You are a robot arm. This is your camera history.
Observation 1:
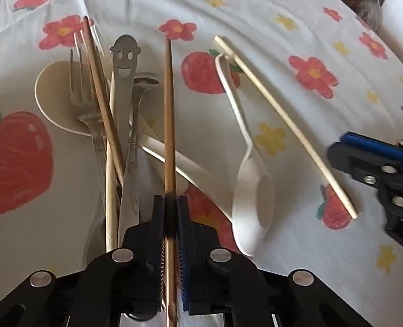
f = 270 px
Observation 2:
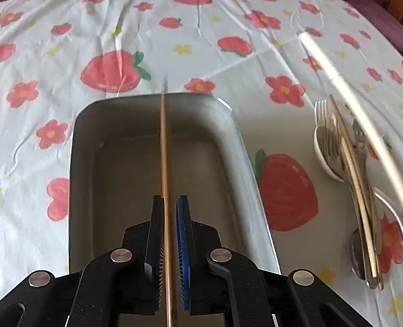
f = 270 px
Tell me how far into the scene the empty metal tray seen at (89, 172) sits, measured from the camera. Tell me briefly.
It's roughly 20.4 cm from the lens.

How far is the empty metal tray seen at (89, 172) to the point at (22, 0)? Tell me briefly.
Best guess: 45.9 cm.

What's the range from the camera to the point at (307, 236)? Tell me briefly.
It's roughly 21.5 cm from the lens.

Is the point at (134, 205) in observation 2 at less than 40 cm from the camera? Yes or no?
yes

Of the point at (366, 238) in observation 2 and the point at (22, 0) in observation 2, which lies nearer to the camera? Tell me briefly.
The point at (366, 238) in observation 2 is closer to the camera.

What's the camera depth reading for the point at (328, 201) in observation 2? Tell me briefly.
Its depth is about 23.6 cm.

